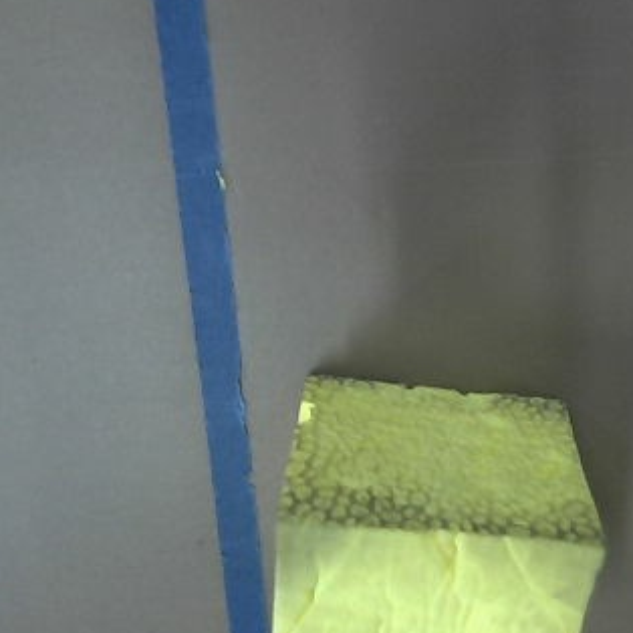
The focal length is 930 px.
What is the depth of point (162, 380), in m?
0.22
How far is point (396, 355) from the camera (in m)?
0.21
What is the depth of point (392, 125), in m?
0.19
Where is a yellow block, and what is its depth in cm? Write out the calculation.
Position in the image: (432, 617)
Opposite edges: (274, 577), (587, 608)
Apparent size = √((587 - 274)² + (608 - 577)²) = 315 px
Physical size ≈ 5.6 cm
Depth = focal length · physical size / apparent size = 930 · 5.6 / 315 = 16.5 cm
